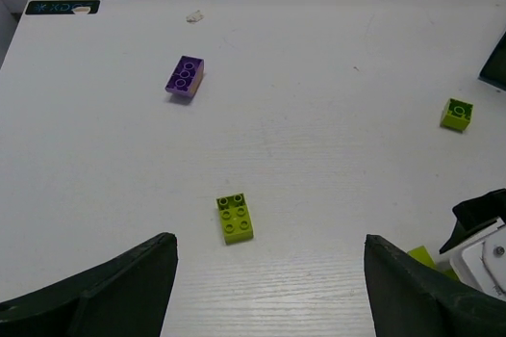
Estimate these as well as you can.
Which direction, left or right in the image, do you nudge the purple lego at pixel (185,74) to move it farther from the small green lego at pixel (455,114)?
=> left
Which direction, left or right, do you sweep the lime lego at pixel (237,217) to get it closer to the gripper, as the camera sees it?
=> right
Going sideways from the left border of the picture to the lime lego at pixel (237,217), would the path cross the small green lego at pixel (455,114)'s horizontal position?
=> no
